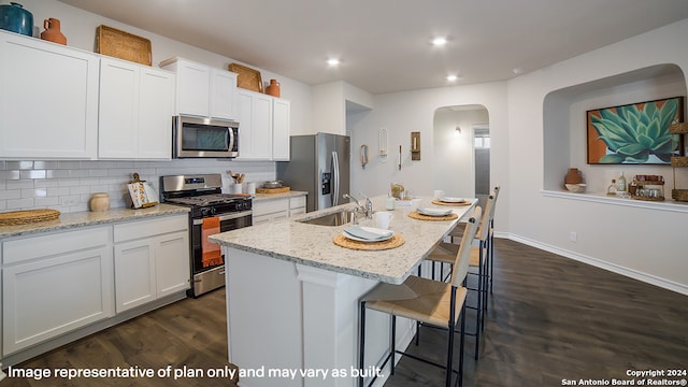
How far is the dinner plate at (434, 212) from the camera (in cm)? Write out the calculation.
Edge pixels: (417, 211), (451, 213)
Real size: about 25.9 cm
Size in pixels = sqrt((451 - 417)^2 + (213 - 211)^2) = 34 px
Focal length: about 330 px
Distance = focal length * real size / size in pixels = 330 * 25.9 / 34 = 251.4 cm
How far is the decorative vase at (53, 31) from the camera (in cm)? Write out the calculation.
Edge pixels: (53, 17), (53, 42)
Real size: about 18.7 cm
Size in pixels = 42 - 17 = 25 px
Distance = focal length * real size / size in pixels = 330 * 18.7 / 25 = 246.8 cm
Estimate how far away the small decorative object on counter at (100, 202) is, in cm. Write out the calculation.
Edge pixels: (88, 202), (110, 202)
Real size: about 18.4 cm
Size in pixels = 110 - 88 = 22 px
Distance = focal length * real size / size in pixels = 330 * 18.4 / 22 = 276.0 cm
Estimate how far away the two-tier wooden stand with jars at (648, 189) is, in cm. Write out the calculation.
Edge pixels: (628, 188), (664, 188)
Real size: about 41.4 cm
Size in pixels = 664 - 628 = 36 px
Distance = focal length * real size / size in pixels = 330 * 41.4 / 36 = 379.5 cm
